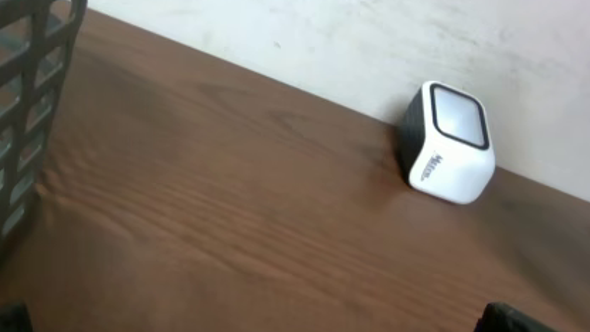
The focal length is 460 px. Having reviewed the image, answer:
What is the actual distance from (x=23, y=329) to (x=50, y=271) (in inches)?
7.97

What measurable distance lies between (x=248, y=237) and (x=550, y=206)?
475mm

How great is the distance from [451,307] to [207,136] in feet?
0.87

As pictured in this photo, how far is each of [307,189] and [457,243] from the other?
0.541 feet

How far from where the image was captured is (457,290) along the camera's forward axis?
419 mm

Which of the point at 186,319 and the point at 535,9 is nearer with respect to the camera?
the point at 186,319

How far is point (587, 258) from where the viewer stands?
0.57 metres

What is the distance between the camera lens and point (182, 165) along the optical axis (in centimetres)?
39.7

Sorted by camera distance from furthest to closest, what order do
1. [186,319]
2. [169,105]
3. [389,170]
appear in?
[389,170]
[169,105]
[186,319]

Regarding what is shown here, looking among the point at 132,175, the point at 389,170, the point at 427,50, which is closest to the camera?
the point at 132,175

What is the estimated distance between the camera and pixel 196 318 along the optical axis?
0.932 ft

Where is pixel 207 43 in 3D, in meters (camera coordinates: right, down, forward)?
(-0.115, -0.161, 0.595)

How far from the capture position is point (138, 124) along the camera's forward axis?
1.367ft

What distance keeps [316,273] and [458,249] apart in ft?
0.60

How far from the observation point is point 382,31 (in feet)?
1.92

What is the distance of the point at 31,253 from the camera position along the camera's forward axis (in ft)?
0.88

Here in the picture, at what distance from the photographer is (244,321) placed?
0.30 meters

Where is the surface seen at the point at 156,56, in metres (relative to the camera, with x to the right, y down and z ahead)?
(-0.165, -0.131, 0.535)

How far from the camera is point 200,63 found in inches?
22.38

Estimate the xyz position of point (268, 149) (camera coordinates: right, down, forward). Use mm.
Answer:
(-28, -17, 474)

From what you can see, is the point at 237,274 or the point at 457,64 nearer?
the point at 237,274

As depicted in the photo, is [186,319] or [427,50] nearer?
[186,319]

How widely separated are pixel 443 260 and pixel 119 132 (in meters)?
0.32
